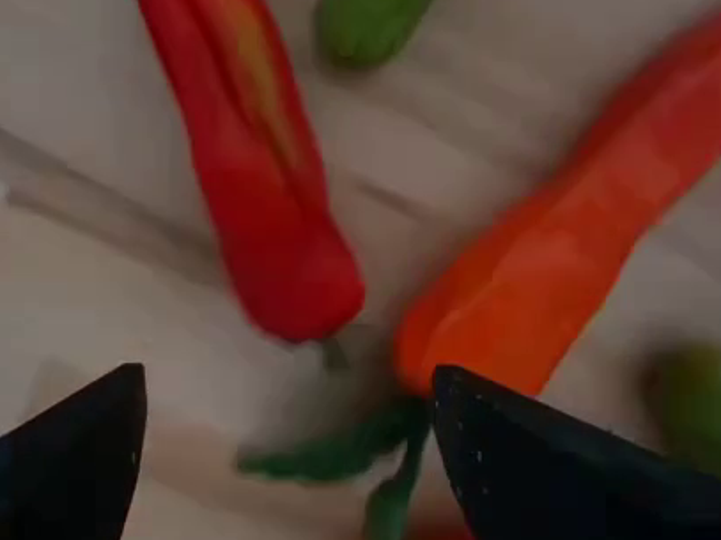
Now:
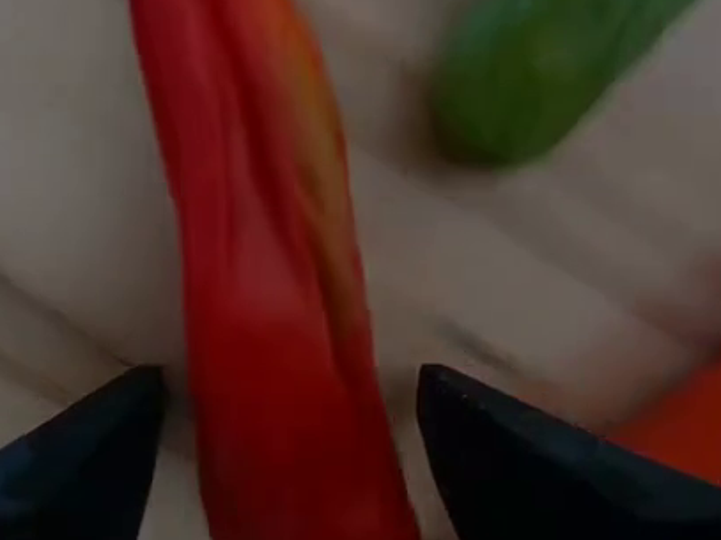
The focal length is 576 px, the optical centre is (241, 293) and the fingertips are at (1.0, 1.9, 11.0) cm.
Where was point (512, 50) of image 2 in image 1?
out of view
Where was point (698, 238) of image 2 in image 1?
[527, 100]
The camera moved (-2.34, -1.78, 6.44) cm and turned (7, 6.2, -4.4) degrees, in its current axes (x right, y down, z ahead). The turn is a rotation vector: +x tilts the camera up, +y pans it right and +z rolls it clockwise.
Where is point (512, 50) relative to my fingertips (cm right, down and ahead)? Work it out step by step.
Match in image 1: out of view, so can't triangulate
Depth ≈ 9.0 cm
Right of the camera = (x - centre x) × depth / focal length = (512 - 241) × 9.0 / 576 = 4.2 cm
Down from the camera = (y - centre y) × depth / focal length = (50 - 293) × 9.0 / 576 = -3.8 cm
From the fingertips = (right, down, depth) - fingertips = (4.2, -3.8, 9.0) - (1.0, 1.9, 11.0) = (3.2, -5.7, -2.0) cm
Between the fingers? no
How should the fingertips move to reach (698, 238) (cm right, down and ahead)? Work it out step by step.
Match in image 1: (527, 100)
Lens distortion: small
Corrected for the turn = (527, 100) rotated by (-7, -6.2, 4.4) degrees = (456, 201)
Disparity in x = 456 - 698 = -242 px
Pixels from centre = 456 - 241 = 215 px
Depth = (focal length × move right - pixels from centre × move ahead) / disparity = (576 × (-2.34) - 215 × 6.44) / (-242) = (-1347.84 - 1384.6) / (-242) = -2732.44 / (-242) = 11.3 cm
Right of the camera = (x - centre x) × depth / focal length = (698 - 241) × 11.3 / 576 = 9.0 cm
Down from the camera = (y - centre y) × depth / focal length = (238 - 293) × 11.3 / 576 = -1.1 cm
From the fingertips = (right, down, depth) - fingertips = (9.0, -1.1, 11.3) - (1.0, 1.9, 11.0) = (8.0, -3.0, 0.3) cm
Between the fingers? no
